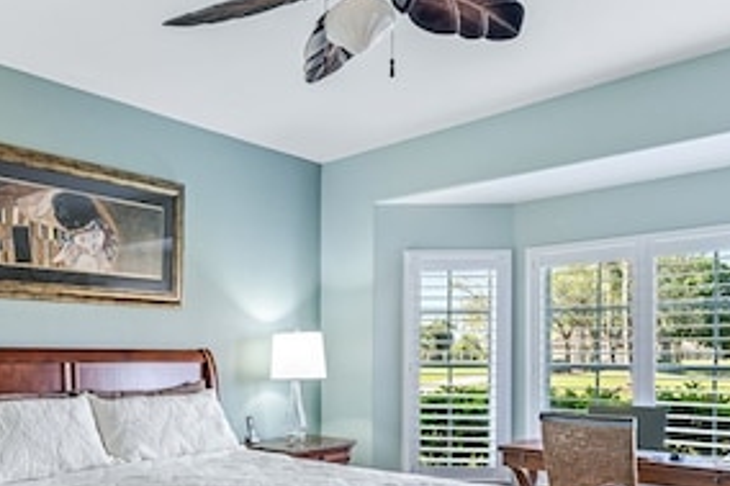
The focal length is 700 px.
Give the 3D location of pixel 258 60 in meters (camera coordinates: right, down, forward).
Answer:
(-0.57, -0.90, 3.66)

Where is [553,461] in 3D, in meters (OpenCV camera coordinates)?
(0.93, 1.14, 3.77)

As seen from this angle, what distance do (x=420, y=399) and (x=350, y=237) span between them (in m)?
1.28

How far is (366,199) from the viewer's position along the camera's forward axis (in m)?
5.26

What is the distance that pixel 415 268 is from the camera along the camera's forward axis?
525cm

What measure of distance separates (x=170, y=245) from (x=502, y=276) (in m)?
2.39

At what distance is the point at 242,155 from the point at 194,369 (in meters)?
1.56

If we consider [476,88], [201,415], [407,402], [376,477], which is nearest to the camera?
[376,477]

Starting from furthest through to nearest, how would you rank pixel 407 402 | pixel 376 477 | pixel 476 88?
pixel 407 402, pixel 476 88, pixel 376 477

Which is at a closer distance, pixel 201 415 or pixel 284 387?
pixel 201 415

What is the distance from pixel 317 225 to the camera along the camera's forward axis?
18.0ft

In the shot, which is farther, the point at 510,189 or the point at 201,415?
the point at 510,189

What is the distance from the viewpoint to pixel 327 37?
7.77 ft

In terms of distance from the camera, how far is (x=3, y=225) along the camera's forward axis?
327 centimetres

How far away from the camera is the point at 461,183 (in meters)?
4.81

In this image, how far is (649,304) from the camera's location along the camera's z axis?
483 cm

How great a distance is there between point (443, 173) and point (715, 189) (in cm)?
151

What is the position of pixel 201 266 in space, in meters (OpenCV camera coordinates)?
(-1.07, 0.15, 4.44)

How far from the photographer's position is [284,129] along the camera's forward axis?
4.74 meters

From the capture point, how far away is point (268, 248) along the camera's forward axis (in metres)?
5.00

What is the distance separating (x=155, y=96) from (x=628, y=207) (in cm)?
303

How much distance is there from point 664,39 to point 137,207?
108 inches
